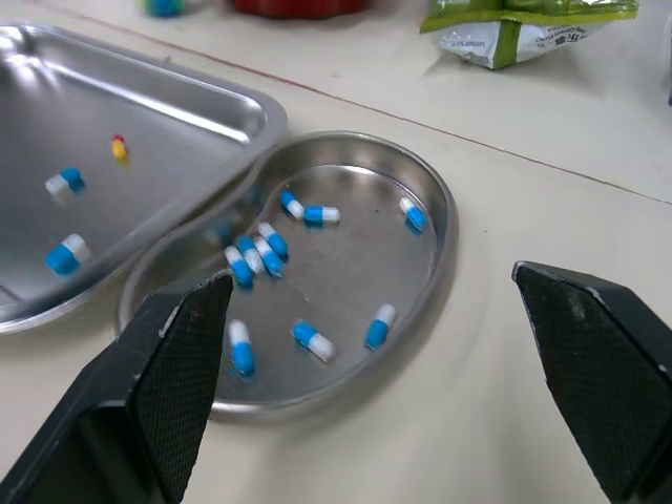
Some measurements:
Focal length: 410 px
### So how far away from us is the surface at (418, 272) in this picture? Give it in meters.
0.197

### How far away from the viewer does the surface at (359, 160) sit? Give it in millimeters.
243

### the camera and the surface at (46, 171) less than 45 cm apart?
yes

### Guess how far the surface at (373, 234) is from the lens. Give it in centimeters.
22.0

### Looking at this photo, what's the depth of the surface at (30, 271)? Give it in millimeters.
196

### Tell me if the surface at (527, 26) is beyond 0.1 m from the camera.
yes

